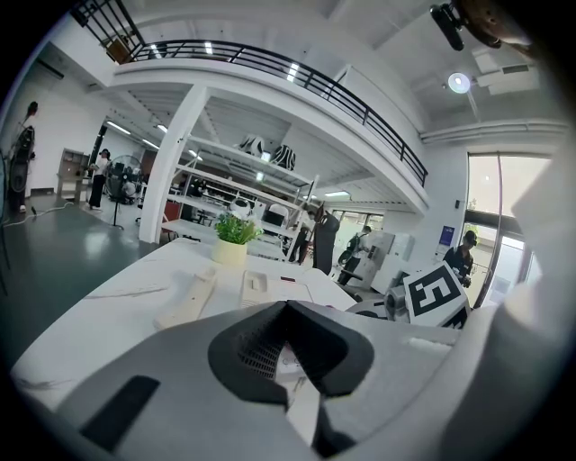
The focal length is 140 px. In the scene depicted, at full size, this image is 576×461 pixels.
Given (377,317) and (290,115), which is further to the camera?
(290,115)

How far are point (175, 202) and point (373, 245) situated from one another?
4.75 metres

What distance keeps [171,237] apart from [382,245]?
4.98 meters

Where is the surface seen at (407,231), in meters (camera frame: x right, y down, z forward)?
(3.323, 0.018, 2.965)

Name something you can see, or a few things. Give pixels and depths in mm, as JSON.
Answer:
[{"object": "phone", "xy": [270, 288], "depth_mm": 275}]

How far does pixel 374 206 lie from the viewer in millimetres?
3846

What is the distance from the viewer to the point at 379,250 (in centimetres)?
324.7

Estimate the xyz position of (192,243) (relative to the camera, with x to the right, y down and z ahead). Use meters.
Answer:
(-0.378, 0.050, 0.488)

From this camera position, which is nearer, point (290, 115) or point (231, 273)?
point (231, 273)

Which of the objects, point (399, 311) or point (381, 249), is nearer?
point (399, 311)

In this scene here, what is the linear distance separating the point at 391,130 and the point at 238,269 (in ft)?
12.62

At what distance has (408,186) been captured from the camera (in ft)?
7.44

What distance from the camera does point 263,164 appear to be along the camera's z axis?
173.7 cm

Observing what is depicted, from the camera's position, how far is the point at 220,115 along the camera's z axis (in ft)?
7.29

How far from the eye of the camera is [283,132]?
94.56 inches

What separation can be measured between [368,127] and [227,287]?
3278mm

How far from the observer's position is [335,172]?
325.1cm

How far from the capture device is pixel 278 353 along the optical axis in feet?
0.27
